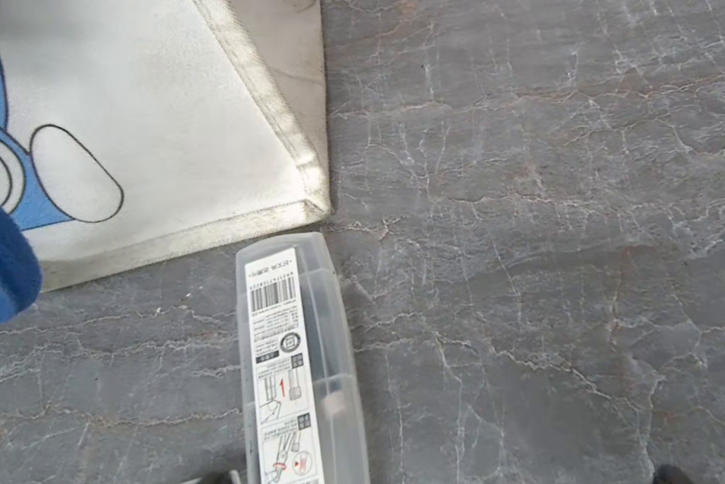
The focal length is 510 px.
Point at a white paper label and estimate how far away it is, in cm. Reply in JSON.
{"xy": [291, 468], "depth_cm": 19.5}
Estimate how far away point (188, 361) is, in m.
0.239
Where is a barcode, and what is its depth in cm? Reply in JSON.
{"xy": [270, 294], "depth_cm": 22.5}
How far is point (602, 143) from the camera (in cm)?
24.5
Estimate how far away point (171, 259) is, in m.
0.264
